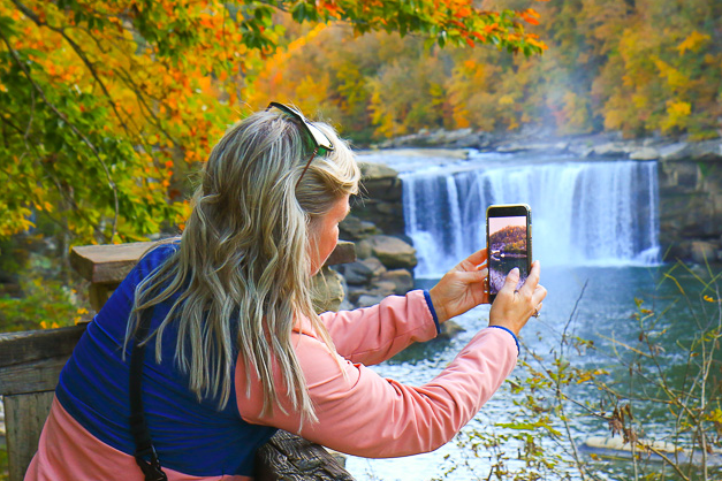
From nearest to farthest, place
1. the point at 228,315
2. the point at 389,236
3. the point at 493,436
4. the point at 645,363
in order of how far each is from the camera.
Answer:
the point at 228,315
the point at 493,436
the point at 645,363
the point at 389,236

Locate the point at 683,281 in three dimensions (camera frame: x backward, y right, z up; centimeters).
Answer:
(-1966, 704, -90)

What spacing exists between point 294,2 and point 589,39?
1343 inches

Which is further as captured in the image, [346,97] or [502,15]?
[346,97]

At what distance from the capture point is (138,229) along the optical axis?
15.2 ft

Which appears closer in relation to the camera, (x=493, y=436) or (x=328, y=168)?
(x=328, y=168)

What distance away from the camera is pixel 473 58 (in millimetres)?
36445

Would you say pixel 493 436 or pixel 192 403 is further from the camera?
pixel 493 436

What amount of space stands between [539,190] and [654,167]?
11.8 feet

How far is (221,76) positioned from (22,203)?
151cm

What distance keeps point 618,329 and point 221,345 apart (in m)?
13.9

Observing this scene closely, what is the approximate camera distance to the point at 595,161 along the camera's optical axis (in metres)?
25.0

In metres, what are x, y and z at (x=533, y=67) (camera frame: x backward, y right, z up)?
(-36.14, 6.84, 6.83)

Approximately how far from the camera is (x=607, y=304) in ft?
55.9

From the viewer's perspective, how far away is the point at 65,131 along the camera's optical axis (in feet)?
14.1

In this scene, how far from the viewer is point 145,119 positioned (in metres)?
5.94

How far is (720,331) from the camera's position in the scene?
4657 mm

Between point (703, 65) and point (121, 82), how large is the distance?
28.5 meters

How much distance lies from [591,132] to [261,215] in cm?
3512

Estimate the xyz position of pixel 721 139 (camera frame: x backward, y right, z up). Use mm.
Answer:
(-26762, 10594, 2941)

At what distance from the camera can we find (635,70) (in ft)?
105

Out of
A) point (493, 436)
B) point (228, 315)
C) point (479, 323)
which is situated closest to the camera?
point (228, 315)

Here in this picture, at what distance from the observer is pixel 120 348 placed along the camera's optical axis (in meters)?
1.30
